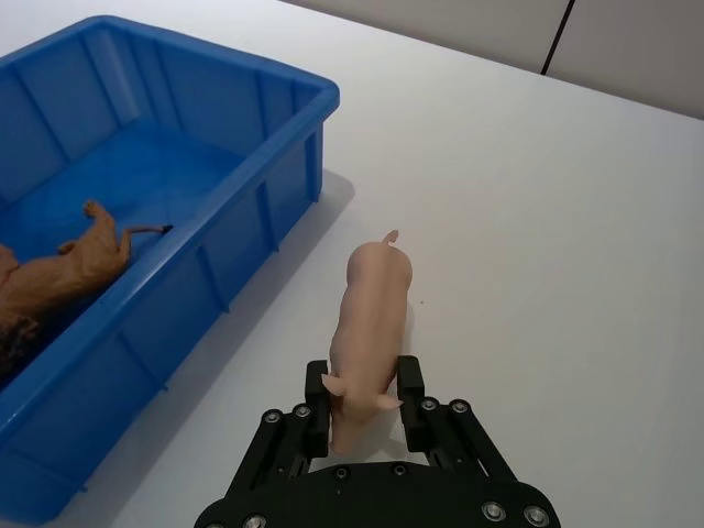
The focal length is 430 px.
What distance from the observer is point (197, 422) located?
0.189m

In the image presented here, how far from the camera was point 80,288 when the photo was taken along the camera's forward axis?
19.8 centimetres

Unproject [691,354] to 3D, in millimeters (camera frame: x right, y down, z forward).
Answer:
(178, 47, 224)

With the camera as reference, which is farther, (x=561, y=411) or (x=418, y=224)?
(x=418, y=224)

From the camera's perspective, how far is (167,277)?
0.162 m

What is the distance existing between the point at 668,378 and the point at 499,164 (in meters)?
0.174

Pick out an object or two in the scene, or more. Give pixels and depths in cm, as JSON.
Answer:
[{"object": "pink pig doll", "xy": [370, 309], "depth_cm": 17.4}]

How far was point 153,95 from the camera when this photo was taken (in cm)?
29.6

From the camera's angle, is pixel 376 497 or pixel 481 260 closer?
pixel 376 497

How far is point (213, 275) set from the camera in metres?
0.197

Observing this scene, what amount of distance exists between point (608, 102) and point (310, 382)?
14.68 inches

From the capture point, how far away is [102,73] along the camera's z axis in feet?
0.928

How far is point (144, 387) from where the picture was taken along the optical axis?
0.606ft

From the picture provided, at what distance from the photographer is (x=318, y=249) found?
25.7 cm

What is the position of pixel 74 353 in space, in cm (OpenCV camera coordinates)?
(-8.6, 2.8, 13.4)

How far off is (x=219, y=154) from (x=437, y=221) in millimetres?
156

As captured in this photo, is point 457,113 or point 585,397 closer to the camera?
point 585,397

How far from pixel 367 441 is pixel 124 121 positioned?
276 millimetres
